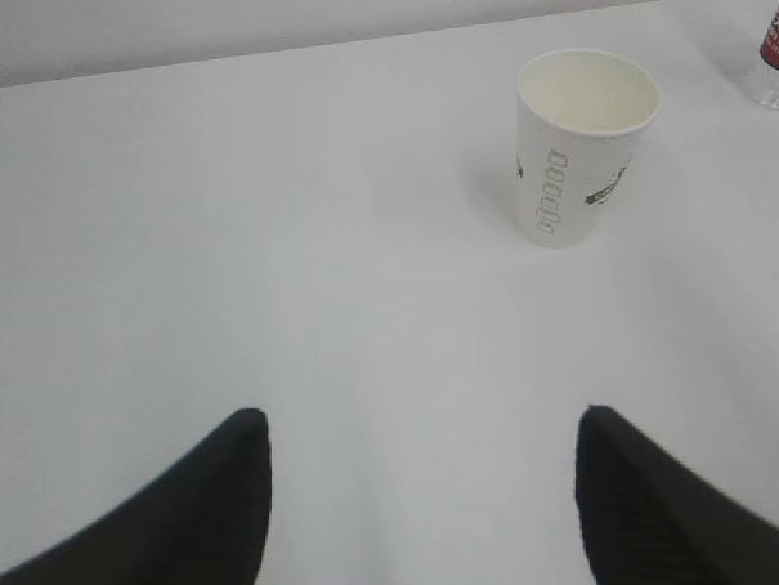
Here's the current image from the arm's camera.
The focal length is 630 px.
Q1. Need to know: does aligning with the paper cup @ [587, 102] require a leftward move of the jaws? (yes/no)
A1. No

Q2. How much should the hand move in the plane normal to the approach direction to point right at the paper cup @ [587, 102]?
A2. Right 116 millimeters, then up 35 millimeters

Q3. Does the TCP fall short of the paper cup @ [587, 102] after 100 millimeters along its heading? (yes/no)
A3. Yes

